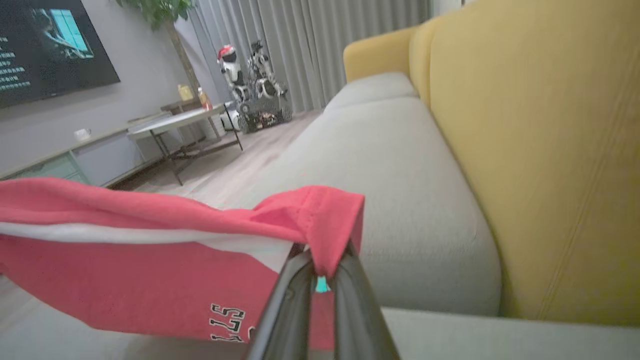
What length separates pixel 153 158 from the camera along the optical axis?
2.313 meters

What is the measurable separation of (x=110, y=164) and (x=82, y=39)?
115.4cm

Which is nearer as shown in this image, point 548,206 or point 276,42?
point 548,206

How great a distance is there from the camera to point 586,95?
21.0 cm

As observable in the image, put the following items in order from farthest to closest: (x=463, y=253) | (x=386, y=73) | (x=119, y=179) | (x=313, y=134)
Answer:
(x=386, y=73), (x=119, y=179), (x=313, y=134), (x=463, y=253)

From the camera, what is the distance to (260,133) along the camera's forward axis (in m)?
2.937

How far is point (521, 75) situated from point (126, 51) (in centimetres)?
333.5

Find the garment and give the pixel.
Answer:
(124, 280)

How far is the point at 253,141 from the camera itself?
268.4 centimetres

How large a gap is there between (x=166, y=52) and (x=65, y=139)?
159.3cm

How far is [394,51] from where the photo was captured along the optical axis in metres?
2.191

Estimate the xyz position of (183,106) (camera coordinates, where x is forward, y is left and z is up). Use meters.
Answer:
(2.585, 1.458, 0.994)

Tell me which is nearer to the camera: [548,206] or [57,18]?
[548,206]

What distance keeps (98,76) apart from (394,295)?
3.003 meters

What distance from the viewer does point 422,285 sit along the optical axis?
0.364 metres

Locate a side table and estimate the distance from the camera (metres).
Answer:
(176, 119), 1.944 metres

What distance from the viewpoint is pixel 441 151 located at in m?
0.616

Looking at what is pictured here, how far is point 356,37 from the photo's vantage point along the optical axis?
2.989m

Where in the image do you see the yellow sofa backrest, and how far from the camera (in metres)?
(539, 149), 0.276 metres

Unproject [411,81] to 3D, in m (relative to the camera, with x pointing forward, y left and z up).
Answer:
(1.827, -0.679, 0.887)
